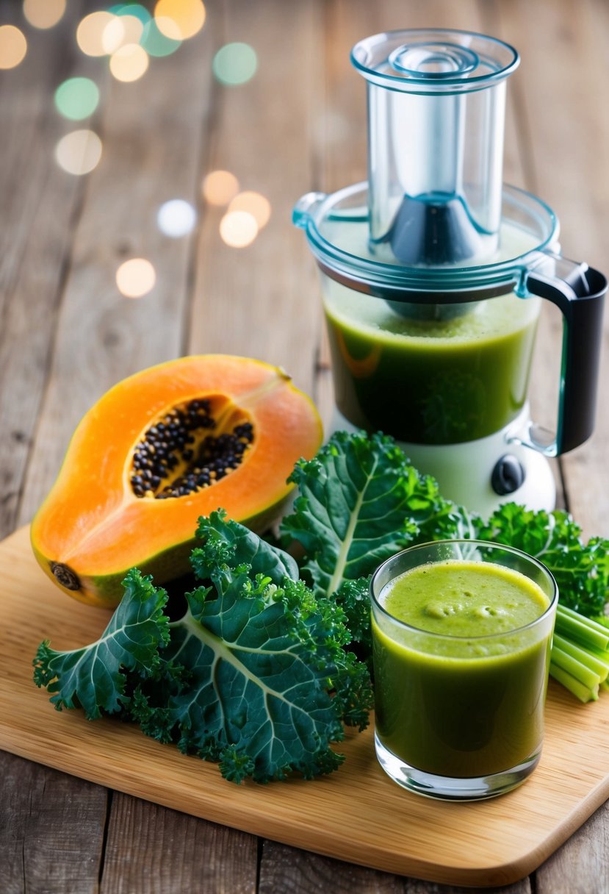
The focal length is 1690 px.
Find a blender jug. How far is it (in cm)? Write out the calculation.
Pixel: (451, 276)
Opposite edges: (405, 33), (490, 509)
Span in the image = √((490 - 405)² + (509 - 33)²) = 484 px
Real span ≈ 28.2 cm
Distance from the camera = focal length × real span / span in the image = 1690 × 28.2 / 484 = 98.5 cm
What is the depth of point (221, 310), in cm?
131.5
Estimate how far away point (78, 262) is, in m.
1.393
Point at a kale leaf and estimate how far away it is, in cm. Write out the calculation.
Pixel: (225, 662)
Opposite edges: (42, 644), (369, 684)
Span in the image = √((369 - 42)² + (684 - 644)²) = 329 px
Real span ≈ 16.7 cm
Distance from the camera = focal length × real span / span in the image = 1690 × 16.7 / 329 = 85.8 cm
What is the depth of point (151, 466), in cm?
98.9
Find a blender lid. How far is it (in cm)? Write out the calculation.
Pixel: (422, 281)
Opposite edges: (308, 242), (553, 249)
Span in the image = √((553 - 308)² + (249 - 242)²) = 245 px
Real span ≈ 14.3 cm
Distance from the camera = focal length × real span / span in the image = 1690 × 14.3 / 245 = 98.6 cm
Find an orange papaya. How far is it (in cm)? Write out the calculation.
Pixel: (170, 470)
Opposite edges: (40, 561), (291, 384)
Span in the image = √((291 - 40)² + (561 - 384)²) = 307 px
Real span ≈ 17.8 cm
Distance from the camera = focal length × real span / span in the image = 1690 × 17.8 / 307 = 98.0 cm
